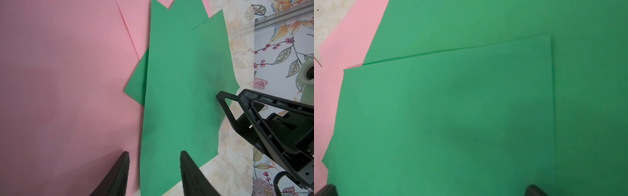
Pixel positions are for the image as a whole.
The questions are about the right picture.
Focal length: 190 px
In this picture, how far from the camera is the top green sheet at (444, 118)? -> Estimated at 0.130 m.
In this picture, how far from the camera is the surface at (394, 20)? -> Estimated at 0.165 m.
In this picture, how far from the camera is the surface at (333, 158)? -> Estimated at 0.171 m.
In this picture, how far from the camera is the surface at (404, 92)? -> Estimated at 0.146 m.
